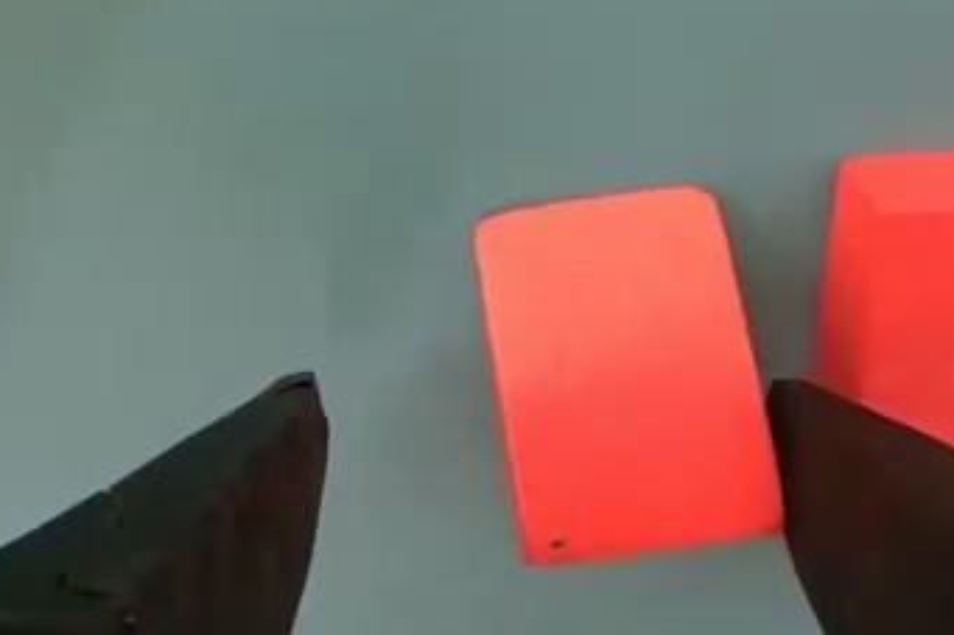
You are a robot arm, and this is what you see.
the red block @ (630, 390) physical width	0.028 m
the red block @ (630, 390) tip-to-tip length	0.040 m
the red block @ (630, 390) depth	0.098 m
